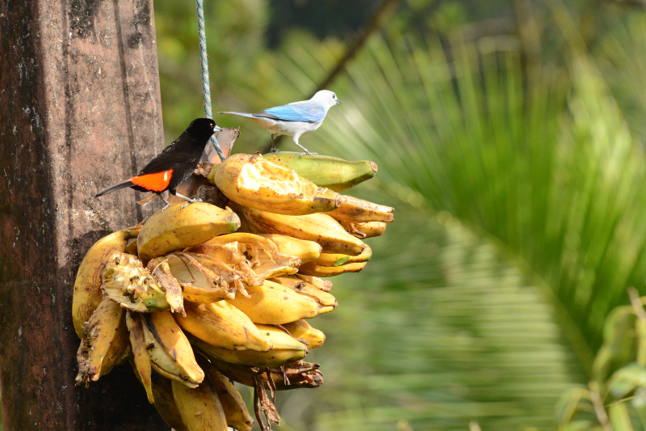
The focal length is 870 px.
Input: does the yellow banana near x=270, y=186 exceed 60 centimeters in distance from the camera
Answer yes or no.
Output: yes
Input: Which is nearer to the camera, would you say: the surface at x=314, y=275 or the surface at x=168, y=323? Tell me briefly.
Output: Pretty sure it's the surface at x=168, y=323.
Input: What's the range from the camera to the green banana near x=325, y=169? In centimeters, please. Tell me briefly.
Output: About 111.5 centimeters from the camera.
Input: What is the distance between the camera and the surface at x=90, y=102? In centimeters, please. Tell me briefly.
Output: Around 116.3 centimeters.
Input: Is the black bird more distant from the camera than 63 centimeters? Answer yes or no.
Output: yes
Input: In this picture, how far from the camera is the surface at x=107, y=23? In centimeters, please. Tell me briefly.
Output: Looks like 118.4 centimeters.
